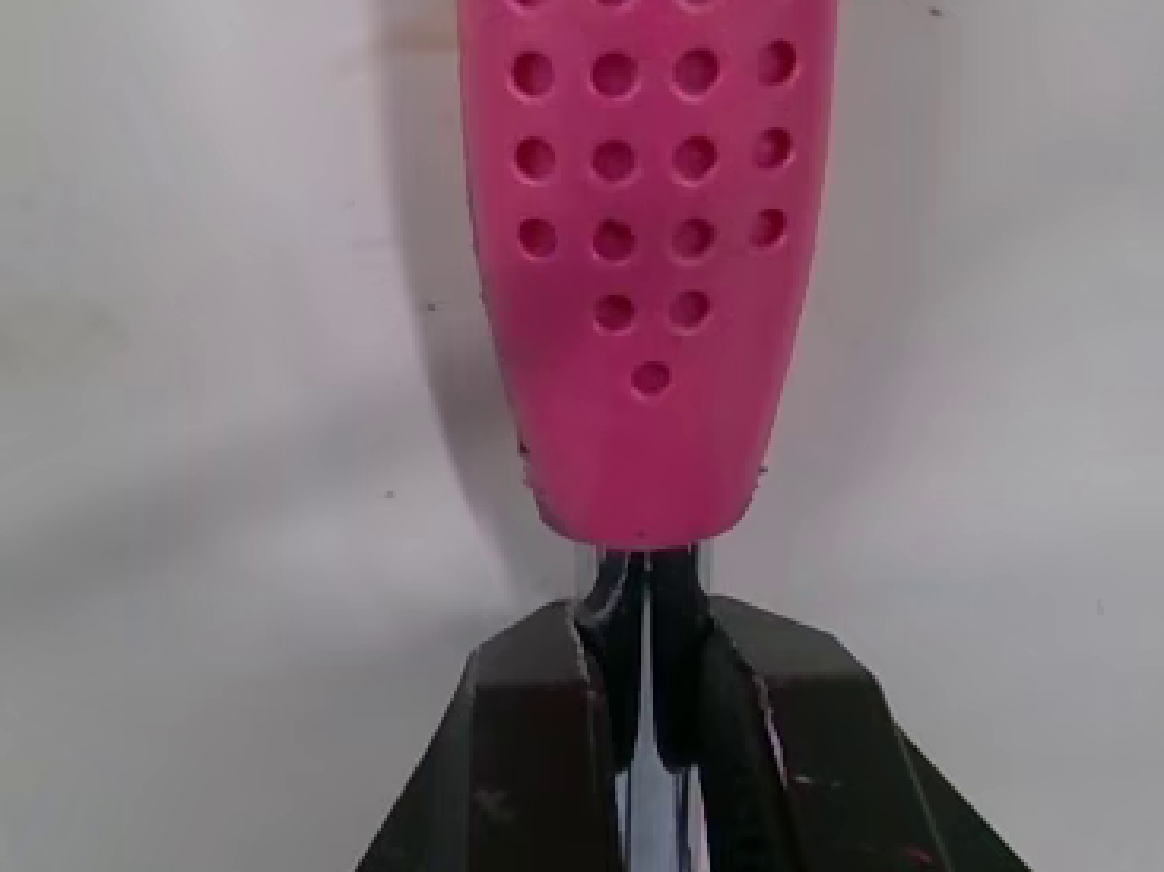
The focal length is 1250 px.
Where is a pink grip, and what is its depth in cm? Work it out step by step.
Pixel: (645, 128)
Opposite edges: (467, 174), (826, 174)
Apparent size = 826 − 467 = 359 px
Real size ≈ 2.2 cm
Depth = focal length × real size ÷ apparent size = 1250 × 2.2 ÷ 359 = 7.7 cm
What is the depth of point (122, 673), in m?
0.109
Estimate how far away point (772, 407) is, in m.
0.084
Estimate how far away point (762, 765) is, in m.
0.072
